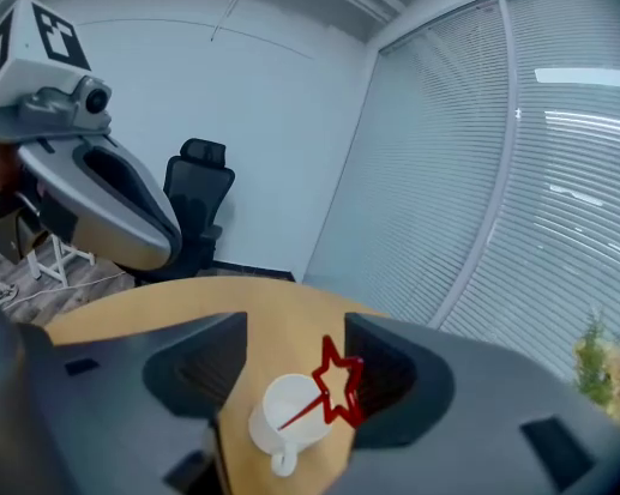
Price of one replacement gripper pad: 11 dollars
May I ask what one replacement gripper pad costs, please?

11 dollars

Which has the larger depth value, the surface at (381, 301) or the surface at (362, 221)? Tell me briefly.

The surface at (362, 221) is the farther one.

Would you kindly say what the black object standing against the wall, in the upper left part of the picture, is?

It is a black office chair with a headrest.

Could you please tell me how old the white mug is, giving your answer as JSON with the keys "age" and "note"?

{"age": null, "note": "The mug's age can't be told from the photo."}

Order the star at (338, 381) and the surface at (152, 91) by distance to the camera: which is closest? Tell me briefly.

Going with the star at (338, 381).

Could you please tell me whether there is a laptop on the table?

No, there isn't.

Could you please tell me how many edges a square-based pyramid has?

A square-based pyramid has eight edges.

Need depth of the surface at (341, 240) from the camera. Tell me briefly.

I'd estimate 1.285 m.

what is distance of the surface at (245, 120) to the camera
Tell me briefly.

Roughly 1.139 m from the viewpoint.

